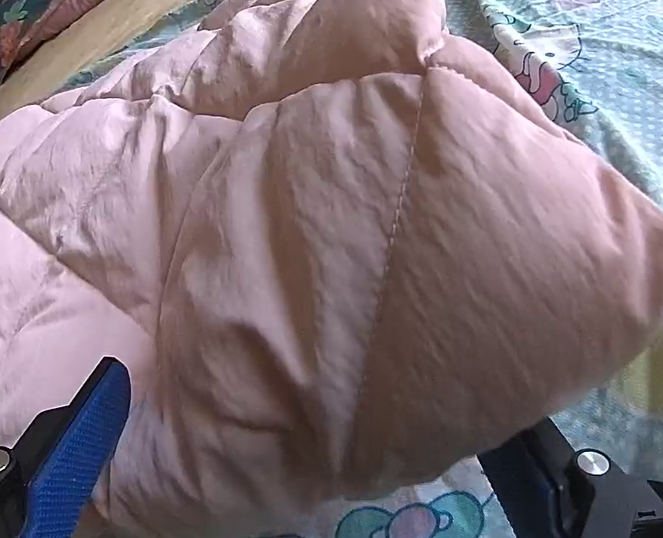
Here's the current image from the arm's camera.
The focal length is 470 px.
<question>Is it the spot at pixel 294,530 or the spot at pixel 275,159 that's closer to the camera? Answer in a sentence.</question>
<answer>In the comparison between the spot at pixel 294,530 and the spot at pixel 275,159, the closer to the camera is the spot at pixel 275,159.</answer>
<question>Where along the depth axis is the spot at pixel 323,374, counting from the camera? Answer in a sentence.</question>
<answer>The spot at pixel 323,374 is at a depth of 77 millimeters.</answer>
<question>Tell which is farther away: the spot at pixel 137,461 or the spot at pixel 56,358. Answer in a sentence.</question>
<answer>Ranking the spot at pixel 137,461 and the spot at pixel 56,358 by depth, the farther comes out as the spot at pixel 56,358.</answer>
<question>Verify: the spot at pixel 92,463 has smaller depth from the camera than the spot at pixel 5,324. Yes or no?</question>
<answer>Yes.</answer>
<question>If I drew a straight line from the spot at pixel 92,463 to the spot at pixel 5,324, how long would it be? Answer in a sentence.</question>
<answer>The distance separating the spot at pixel 92,463 and the spot at pixel 5,324 is roughly 85 millimeters.</answer>
